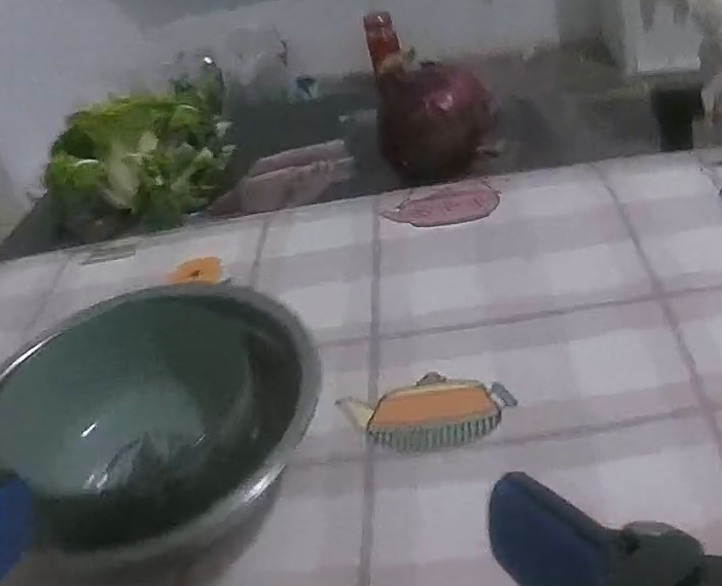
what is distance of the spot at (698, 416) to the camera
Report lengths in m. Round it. About 0.30 meters from the camera.
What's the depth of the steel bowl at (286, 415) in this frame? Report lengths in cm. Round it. Maybe 29 centimeters.
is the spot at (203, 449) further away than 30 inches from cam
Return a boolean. False
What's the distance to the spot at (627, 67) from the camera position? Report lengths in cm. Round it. Close to 177 centimeters.
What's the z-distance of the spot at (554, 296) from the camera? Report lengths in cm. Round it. About 39 centimeters.
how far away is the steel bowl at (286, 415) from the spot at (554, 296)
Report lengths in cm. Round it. That's roughly 17 centimeters.
